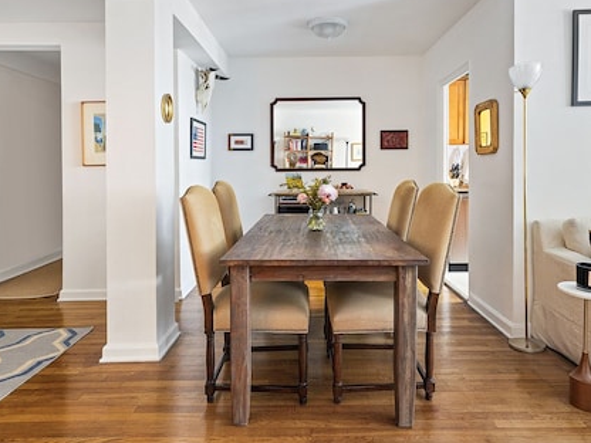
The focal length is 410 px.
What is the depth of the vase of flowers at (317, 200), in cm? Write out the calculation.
Edges: (317, 178), (317, 231)
Actual span: about 32.2 cm
Apparent span = 231 - 178 = 53 px
Distance = focal length * actual span / apparent span = 410 * 32.2 / 53 = 249.1 cm
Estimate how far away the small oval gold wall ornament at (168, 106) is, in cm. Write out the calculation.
Edges: (167, 93), (167, 124)
Actual span: about 20.1 cm
Apparent span = 124 - 93 = 31 px
Distance = focal length * actual span / apparent span = 410 * 20.1 / 31 = 265.8 cm
